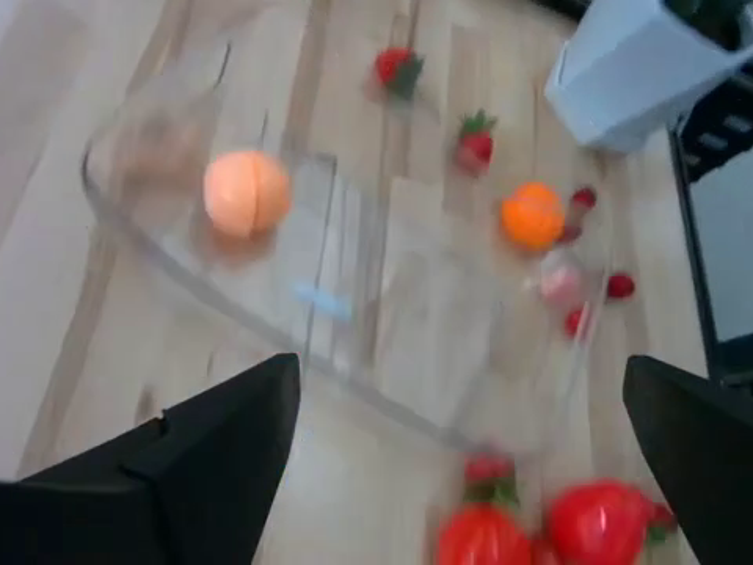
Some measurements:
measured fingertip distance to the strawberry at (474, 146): 335 mm
